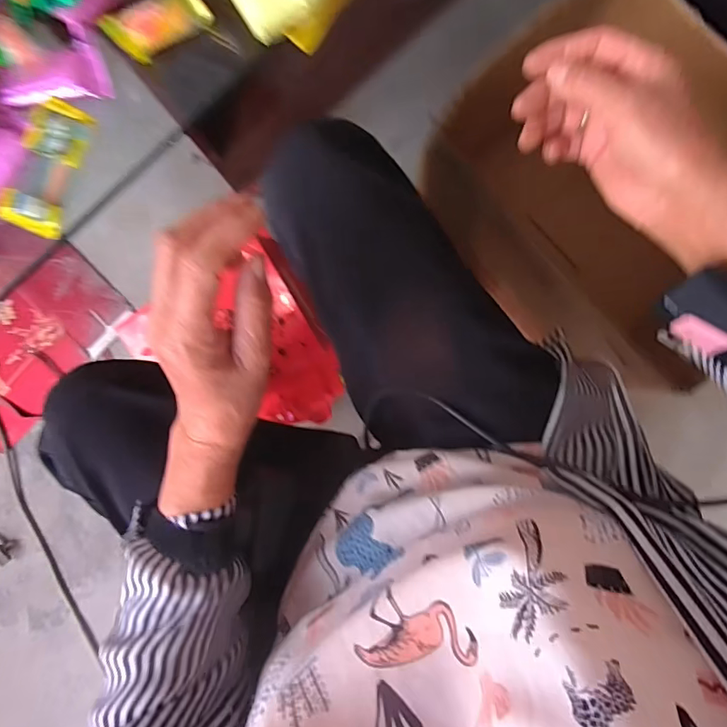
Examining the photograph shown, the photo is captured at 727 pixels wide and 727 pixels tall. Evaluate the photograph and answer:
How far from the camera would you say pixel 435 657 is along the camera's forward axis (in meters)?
0.218

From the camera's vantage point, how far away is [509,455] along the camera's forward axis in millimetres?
356

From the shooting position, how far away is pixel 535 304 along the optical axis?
1.898 ft

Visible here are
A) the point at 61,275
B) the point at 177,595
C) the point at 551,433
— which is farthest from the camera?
the point at 61,275

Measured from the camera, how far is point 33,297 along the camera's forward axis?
2.710ft

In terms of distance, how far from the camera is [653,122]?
26.5 centimetres

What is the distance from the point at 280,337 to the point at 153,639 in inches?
16.36

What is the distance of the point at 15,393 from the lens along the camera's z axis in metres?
0.852

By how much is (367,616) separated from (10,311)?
931mm

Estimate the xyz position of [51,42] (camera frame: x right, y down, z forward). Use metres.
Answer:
(-0.238, -0.243, 0.336)

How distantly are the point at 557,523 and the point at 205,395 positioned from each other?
0.658ft

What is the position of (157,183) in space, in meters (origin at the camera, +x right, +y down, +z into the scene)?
(-0.394, -0.341, 0.853)

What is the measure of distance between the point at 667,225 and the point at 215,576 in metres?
0.353

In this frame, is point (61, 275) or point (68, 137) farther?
point (61, 275)

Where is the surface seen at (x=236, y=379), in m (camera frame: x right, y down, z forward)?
(-0.073, 0.009, 0.256)

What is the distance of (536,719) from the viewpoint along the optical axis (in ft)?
0.543

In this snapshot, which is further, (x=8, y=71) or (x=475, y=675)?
(x=8, y=71)

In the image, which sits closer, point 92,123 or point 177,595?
point 177,595

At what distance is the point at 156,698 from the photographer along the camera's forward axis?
26.4 cm

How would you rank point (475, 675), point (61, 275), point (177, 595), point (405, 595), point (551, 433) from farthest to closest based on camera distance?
point (61, 275) → point (551, 433) → point (177, 595) → point (405, 595) → point (475, 675)

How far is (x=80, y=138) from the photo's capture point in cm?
33.9

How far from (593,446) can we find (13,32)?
533 mm

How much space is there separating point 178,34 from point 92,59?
6.7 cm
